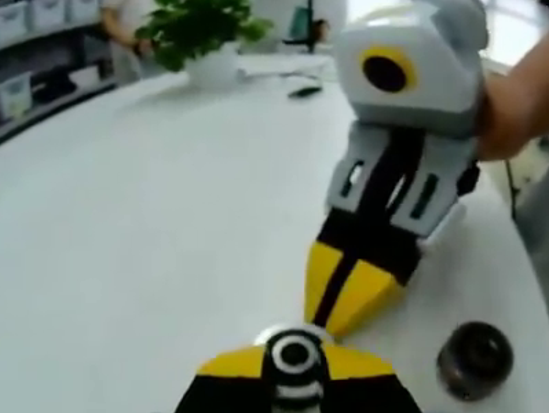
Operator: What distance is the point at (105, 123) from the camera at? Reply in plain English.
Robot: In this image, the depth of the point at (105, 123) is roughly 56.8 cm.
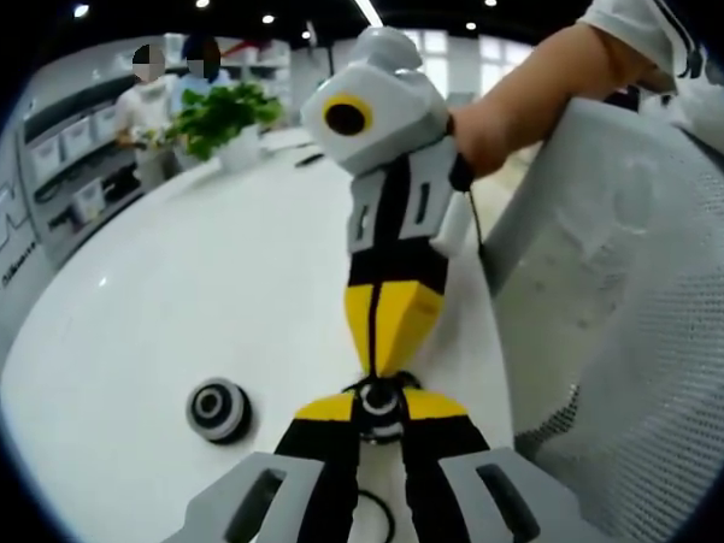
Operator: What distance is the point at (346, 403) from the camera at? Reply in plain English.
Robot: In this image, the depth of the point at (346, 403) is roughly 9.5 cm.
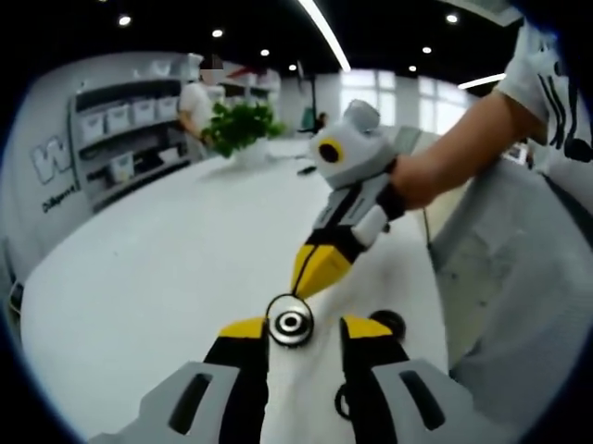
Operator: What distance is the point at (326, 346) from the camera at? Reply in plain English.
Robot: In this image, the depth of the point at (326, 346) is roughly 16.2 cm.
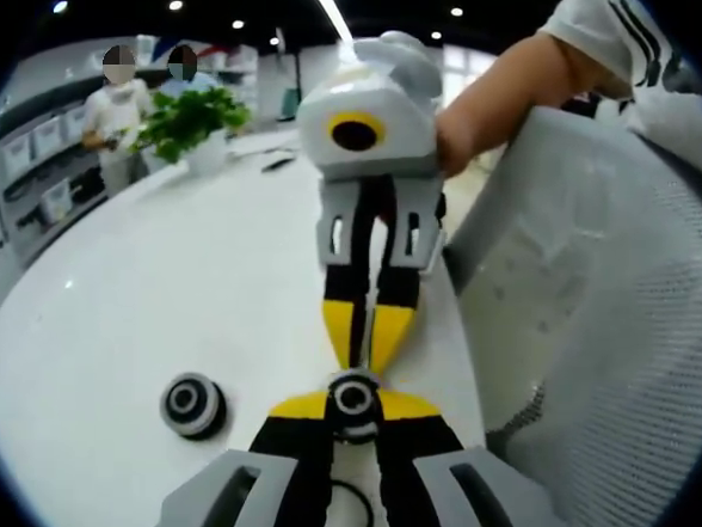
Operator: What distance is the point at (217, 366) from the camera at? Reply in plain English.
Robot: In this image, the depth of the point at (217, 366) is roughly 15.0 cm.
